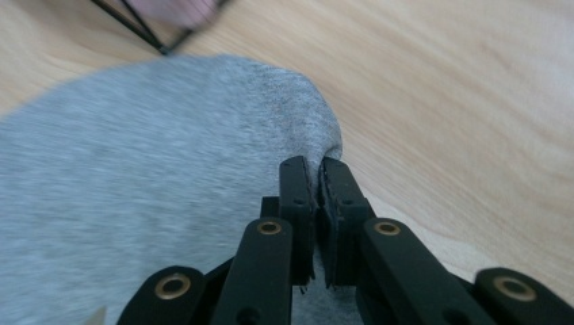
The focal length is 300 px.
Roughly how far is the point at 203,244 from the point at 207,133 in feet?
0.15

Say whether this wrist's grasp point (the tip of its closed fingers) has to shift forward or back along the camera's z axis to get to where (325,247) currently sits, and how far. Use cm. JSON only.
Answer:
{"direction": "back", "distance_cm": 2.8}

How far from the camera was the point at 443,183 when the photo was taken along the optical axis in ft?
0.41

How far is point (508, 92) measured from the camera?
0.449 feet

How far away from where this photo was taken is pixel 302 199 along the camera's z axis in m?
0.08

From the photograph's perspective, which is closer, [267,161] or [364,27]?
[267,161]

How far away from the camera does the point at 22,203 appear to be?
111mm

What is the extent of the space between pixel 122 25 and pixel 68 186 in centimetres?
10.0

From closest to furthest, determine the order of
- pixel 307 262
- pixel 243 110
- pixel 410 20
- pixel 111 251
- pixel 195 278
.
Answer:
1. pixel 195 278
2. pixel 307 262
3. pixel 111 251
4. pixel 243 110
5. pixel 410 20

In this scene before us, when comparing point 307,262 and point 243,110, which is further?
point 243,110

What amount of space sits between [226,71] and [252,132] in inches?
1.34

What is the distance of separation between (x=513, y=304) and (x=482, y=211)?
84 mm

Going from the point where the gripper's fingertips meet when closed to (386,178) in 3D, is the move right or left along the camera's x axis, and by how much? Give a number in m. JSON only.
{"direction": "right", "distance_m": 0.035}

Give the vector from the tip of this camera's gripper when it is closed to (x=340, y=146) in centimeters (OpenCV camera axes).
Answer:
(1.3, -1.3, 0.7)

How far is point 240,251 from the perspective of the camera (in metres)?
0.06

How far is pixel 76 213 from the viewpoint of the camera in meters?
0.11

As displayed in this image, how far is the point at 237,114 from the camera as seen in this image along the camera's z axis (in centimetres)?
12.2

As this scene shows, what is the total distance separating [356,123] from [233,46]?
0.250 feet

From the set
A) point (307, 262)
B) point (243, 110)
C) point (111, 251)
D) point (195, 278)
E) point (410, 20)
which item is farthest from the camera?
point (410, 20)

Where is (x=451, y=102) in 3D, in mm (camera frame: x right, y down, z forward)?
(77, -28, 137)

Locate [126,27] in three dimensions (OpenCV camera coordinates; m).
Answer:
(-0.089, -0.075, 0.163)

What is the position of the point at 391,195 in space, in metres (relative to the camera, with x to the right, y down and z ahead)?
(0.045, 0.014, 0.125)

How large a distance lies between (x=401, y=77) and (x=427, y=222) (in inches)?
2.74

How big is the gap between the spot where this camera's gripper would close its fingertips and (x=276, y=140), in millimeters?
20

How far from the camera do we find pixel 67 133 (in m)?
0.12

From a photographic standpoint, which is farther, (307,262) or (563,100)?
(563,100)

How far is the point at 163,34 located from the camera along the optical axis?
0.16 m
